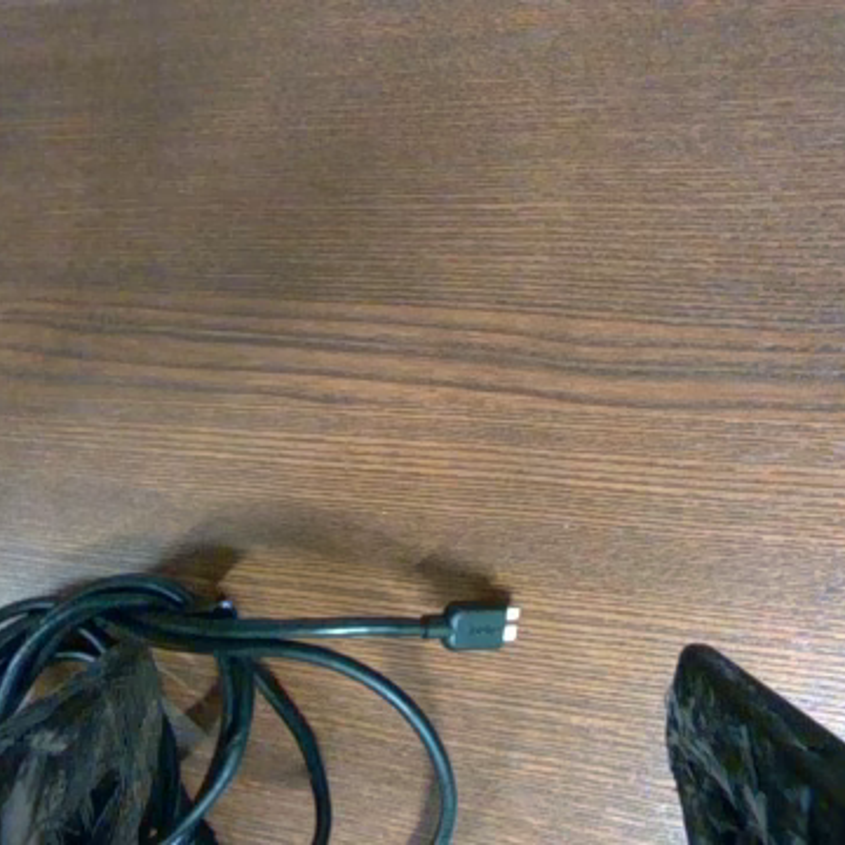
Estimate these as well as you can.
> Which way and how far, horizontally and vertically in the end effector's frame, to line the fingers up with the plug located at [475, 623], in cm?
Go 1.9cm to the right and 8.9cm down.
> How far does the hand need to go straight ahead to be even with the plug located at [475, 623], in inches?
Around 4.8in to go.
